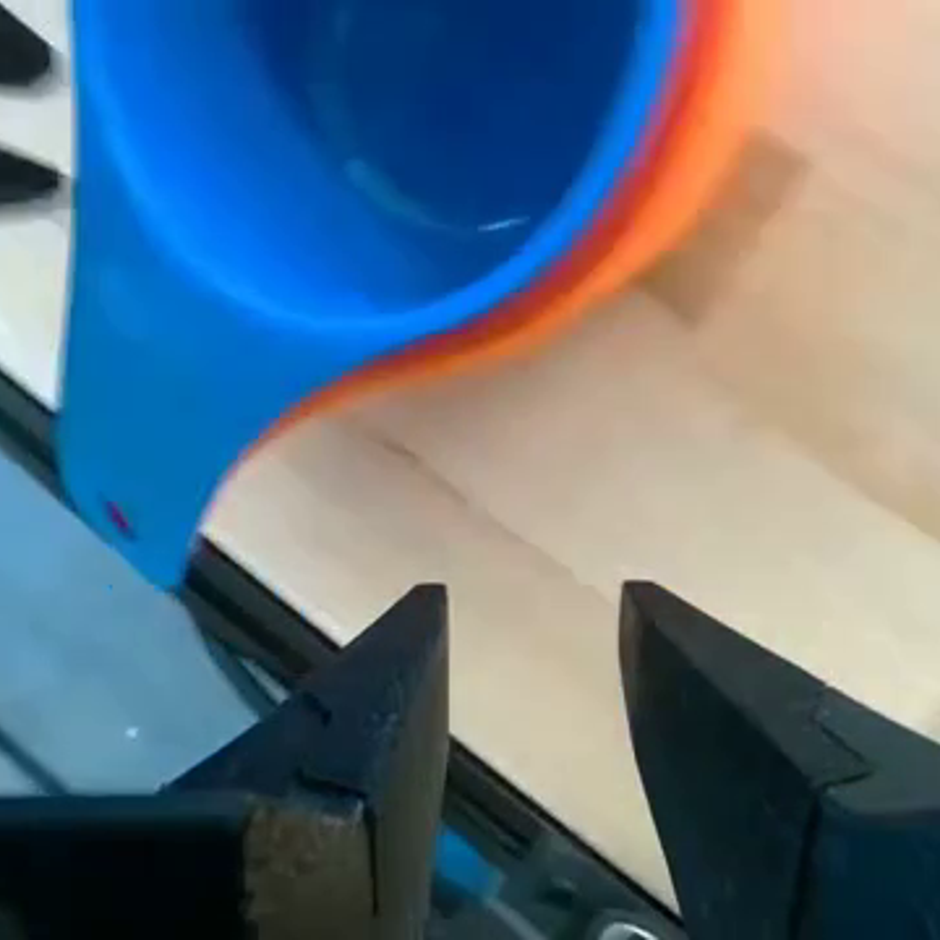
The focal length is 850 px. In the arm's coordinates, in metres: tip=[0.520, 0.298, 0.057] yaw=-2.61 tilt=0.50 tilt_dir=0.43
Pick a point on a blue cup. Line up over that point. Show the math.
Blue cup: pixel (356, 155)
Spot straight below the gripper: (661, 499)
Offset right in the picture ≈ -0.052 m
Offset up in the picture ≈ 0.059 m
Picture right, in the arm's axes = (cos(yaw), sin(yaw)) = (cos(-2.61), sin(-2.61)) = (-0.862, -0.507)
Picture up, in the arm's axes = (-sin(yaw), cos(yaw)) = (0.507, -0.862)
Move = offset right × picture right + offset up × picture up = -0.052 × (-0.862, -0.507) + 0.059 × (0.507, -0.862) = (0.075, -0.024) m
Target = tip + move = (0.520, 0.298) + (0.075, -0.024) = (0.595, 0.274) m
Distance to move = √(0.075² + (-0.024)²) = 0.079 m
Lined up before the move (within 0.02 m)? 0.079 ≥ 0.02, so no
